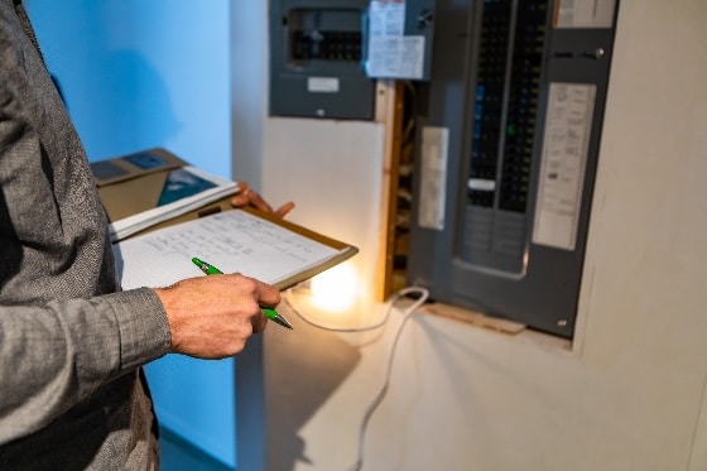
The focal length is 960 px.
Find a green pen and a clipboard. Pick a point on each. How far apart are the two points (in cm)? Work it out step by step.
Green pen: pixel (265, 310), depth ≈ 102.5 cm
Clipboard: pixel (230, 249), depth ≈ 118.7 cm
Offset across the image ≈ 8.6 cm
Depth offset = 118.7 - 102.5 = 16.2 cm
Distance = sqrt(offset across the image^2 + depth offset^2) = sqrt(8.6^2 + 16.2^2) = 18.3 cm
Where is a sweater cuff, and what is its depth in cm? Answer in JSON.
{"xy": [140, 327], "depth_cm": 92.5}
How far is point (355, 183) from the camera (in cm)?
151.7
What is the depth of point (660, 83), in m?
1.198
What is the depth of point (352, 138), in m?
1.499
